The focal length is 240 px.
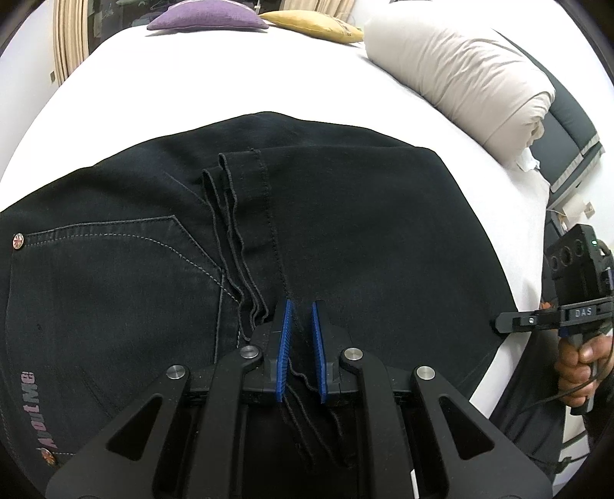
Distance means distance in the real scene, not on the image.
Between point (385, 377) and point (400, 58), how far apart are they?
0.891 meters

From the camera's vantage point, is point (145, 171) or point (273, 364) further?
point (145, 171)

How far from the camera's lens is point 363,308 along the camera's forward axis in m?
0.146

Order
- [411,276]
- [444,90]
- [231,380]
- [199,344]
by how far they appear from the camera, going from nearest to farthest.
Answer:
[231,380], [199,344], [411,276], [444,90]

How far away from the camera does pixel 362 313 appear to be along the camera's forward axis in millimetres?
144

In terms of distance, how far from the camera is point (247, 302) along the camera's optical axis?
0.435ft

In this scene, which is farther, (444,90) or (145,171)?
(444,90)

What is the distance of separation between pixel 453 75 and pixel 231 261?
2.476ft

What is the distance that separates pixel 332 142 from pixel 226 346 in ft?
0.638

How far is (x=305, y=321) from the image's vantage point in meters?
0.130

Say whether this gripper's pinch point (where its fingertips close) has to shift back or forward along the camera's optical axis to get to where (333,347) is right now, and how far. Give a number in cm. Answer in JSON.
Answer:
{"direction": "back", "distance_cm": 4.1}

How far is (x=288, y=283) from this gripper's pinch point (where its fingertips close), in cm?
2.2

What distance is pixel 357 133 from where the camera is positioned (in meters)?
0.224

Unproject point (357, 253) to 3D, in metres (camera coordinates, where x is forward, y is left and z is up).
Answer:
(0.164, -0.039, 0.000)

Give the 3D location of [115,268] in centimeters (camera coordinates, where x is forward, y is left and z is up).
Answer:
(11.8, 11.8, -0.9)

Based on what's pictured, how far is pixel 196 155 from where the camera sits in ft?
0.563

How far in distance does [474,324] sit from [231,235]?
204 millimetres

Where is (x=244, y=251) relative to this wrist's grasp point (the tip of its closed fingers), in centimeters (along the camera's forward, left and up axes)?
(1.1, 3.5, 3.6)

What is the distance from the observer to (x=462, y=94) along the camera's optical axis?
444mm

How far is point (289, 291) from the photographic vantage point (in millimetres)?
140

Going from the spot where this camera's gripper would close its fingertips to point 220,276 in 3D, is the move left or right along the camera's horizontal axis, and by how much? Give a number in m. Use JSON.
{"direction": "left", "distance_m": 0.049}

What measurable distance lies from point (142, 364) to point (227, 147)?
17.1 centimetres

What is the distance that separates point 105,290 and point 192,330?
64 millimetres

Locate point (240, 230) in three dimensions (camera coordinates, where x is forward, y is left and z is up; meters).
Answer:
(0.145, 0.038, 0.014)

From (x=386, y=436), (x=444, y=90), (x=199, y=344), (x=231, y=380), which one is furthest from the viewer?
(x=444, y=90)

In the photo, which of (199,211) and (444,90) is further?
(444,90)

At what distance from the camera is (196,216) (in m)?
0.150
